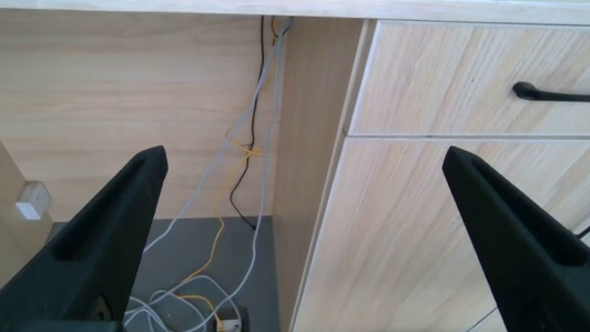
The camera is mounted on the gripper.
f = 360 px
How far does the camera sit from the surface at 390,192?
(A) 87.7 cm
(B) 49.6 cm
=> (B)
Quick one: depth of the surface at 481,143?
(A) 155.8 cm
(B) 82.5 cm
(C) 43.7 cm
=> (C)
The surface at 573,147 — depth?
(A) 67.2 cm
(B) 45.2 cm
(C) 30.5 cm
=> (B)
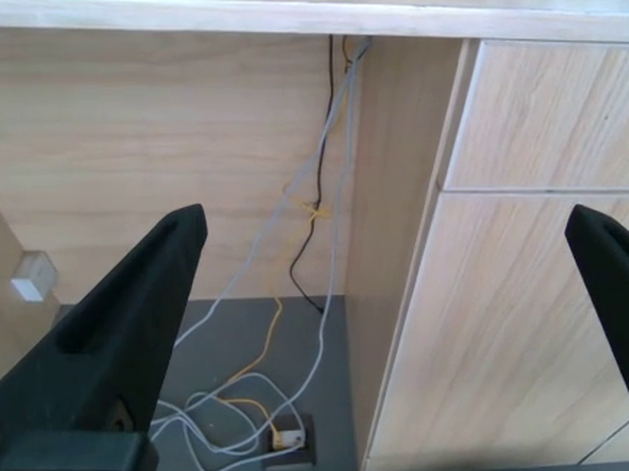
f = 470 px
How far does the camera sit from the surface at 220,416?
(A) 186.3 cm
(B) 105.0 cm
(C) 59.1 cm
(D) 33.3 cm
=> (B)
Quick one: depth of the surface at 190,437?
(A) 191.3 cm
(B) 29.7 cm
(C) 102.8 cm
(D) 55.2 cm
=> (C)
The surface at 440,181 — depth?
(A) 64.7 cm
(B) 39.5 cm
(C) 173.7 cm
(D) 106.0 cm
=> (B)
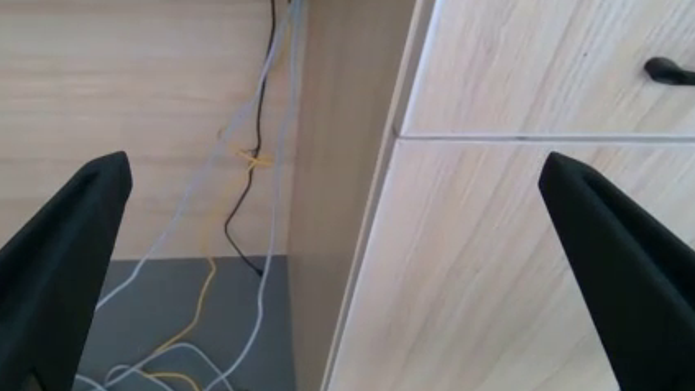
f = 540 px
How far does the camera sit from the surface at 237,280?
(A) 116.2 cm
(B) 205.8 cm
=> (A)
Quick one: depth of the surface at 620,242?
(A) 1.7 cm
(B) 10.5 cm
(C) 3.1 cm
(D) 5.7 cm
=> (B)
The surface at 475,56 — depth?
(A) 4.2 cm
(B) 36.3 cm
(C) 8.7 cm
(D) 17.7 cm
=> (B)
